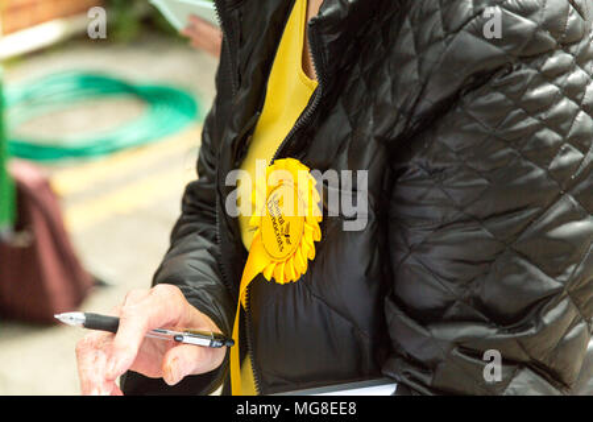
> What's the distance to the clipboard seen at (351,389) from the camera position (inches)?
Close to 38.5 inches.
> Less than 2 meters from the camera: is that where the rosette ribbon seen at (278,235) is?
yes
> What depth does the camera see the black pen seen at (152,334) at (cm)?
98.3 centimeters from the camera.
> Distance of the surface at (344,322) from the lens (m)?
Its depth is about 1.008 meters.
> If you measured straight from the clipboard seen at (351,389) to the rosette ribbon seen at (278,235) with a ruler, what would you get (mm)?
About 143 millimeters.
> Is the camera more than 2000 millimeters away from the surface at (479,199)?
no
